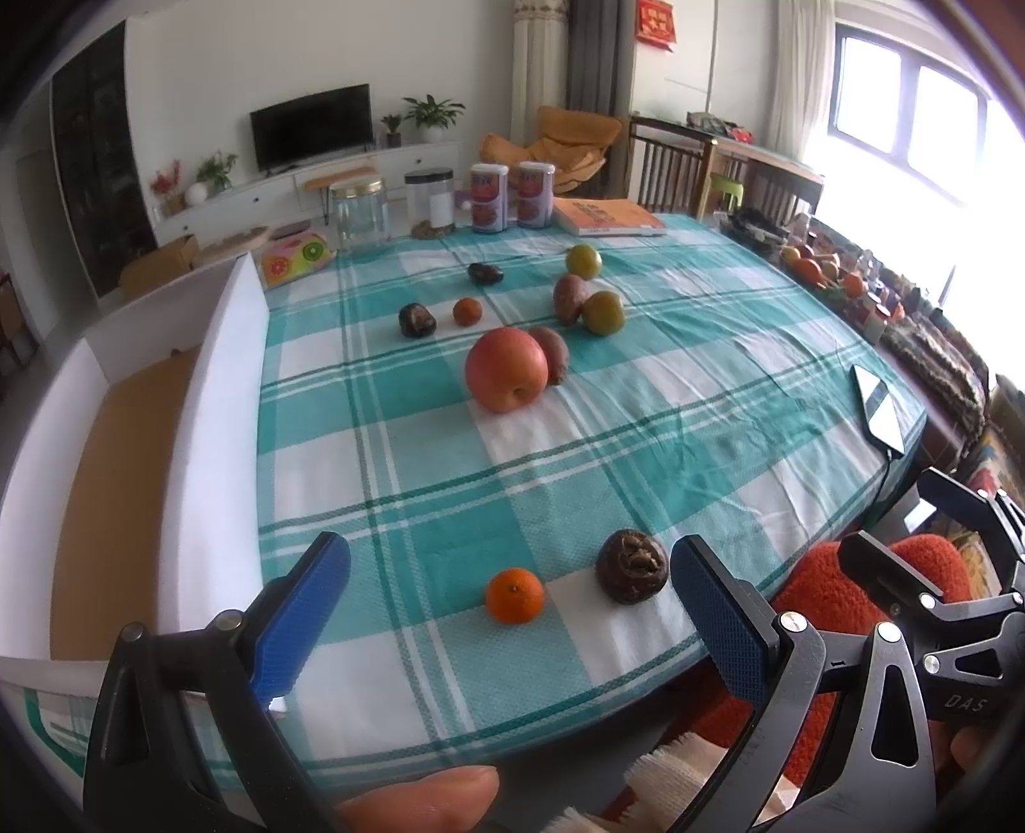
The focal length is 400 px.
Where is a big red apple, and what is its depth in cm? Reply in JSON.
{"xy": [507, 366], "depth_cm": 30.1}
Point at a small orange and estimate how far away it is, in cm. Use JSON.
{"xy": [514, 597], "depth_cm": 21.0}
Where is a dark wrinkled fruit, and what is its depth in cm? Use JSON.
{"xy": [418, 322], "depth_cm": 40.1}
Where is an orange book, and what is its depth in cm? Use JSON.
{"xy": [585, 218], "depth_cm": 64.0}
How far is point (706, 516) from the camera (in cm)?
26.9
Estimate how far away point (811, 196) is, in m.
1.99
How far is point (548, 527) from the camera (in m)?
0.27
